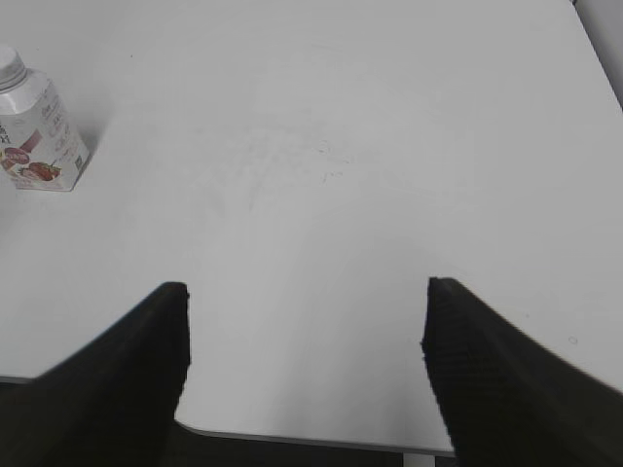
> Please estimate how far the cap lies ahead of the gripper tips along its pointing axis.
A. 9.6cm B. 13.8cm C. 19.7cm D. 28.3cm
D
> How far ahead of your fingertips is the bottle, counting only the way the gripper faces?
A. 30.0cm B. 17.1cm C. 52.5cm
A
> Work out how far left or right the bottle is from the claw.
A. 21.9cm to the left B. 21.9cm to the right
A
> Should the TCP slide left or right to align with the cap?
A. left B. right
A
